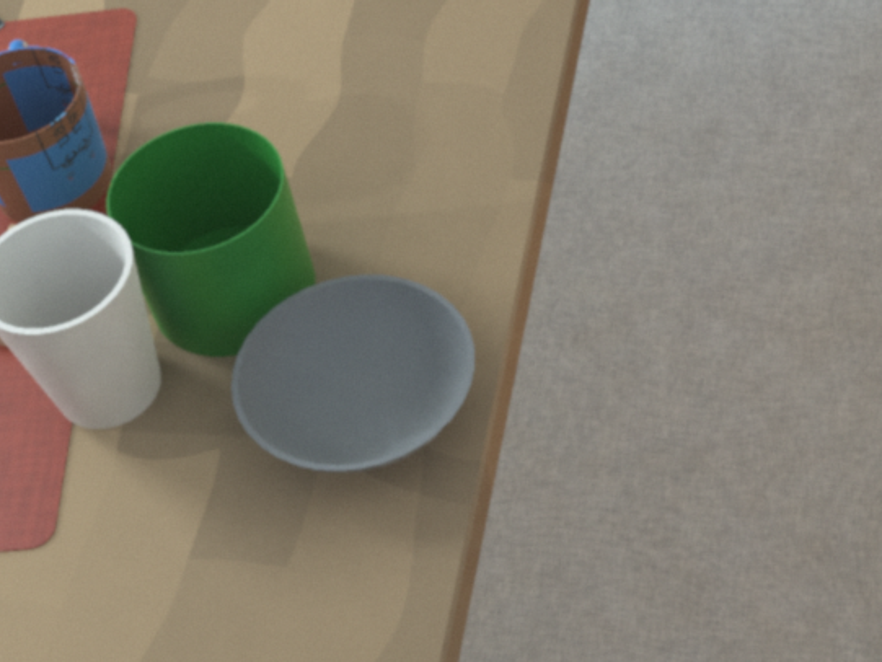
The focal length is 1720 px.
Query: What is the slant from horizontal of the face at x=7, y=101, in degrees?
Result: 87
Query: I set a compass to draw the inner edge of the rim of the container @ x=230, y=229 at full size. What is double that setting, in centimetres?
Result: 8.4
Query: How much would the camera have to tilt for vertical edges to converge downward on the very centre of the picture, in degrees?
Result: 40
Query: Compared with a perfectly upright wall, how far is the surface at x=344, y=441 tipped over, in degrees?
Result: 90
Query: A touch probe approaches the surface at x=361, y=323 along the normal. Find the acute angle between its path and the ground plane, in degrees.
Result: 48
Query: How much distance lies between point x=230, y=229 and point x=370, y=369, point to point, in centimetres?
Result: 12.7
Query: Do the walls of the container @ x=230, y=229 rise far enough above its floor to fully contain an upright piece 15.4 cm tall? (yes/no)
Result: no
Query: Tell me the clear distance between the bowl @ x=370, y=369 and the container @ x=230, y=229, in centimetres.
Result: 0.6
